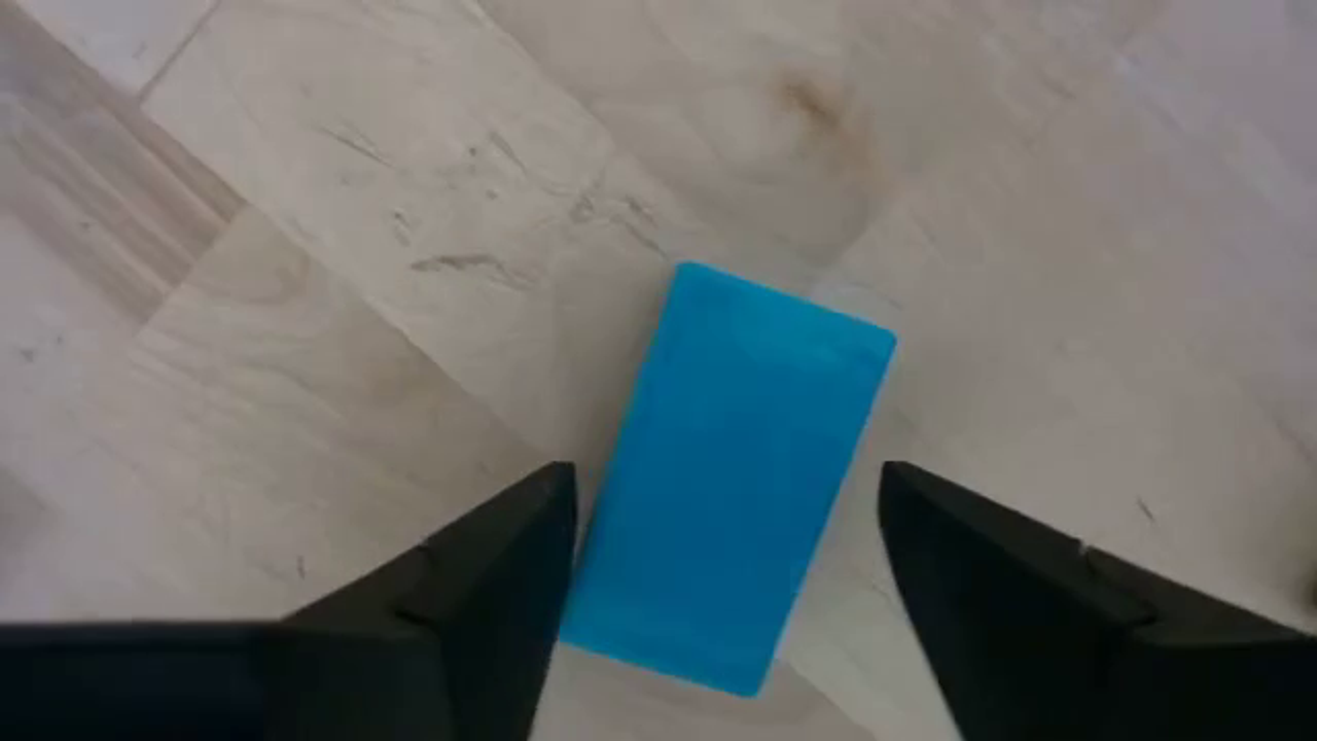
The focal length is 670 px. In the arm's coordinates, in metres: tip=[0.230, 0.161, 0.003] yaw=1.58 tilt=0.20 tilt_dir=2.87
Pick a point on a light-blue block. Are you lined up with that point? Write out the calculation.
Light-blue block: pixel (725, 478)
Spot straight below the gripper: (725, 487)
Error right in the picture ~ -0.001 m
Error up in the picture ~ 0.005 m
Picture right, in the arm's axes = (cos(yaw), sin(yaw)) = (cos(1.58), sin(1.58)) = (-0.009, 1.000)
Picture up, in the arm's axes = (-sin(yaw), cos(yaw)) = (-1.000, -0.009)
Move = error right * picture right + error up * picture up = -0.001 * (-0.009, 1.000) + 0.005 * (-1.000, -0.009) = (-0.005, -0.001) m
Goal = tip + move = (0.230, 0.161) + (-0.005, -0.001) = (0.225, 0.160) m
Distance to move = sqrt((-0.005)**2 + (-0.001)**2) = 0.005 m
Lined up (within 0.02 m)? 0.005 < 0.02, so yes
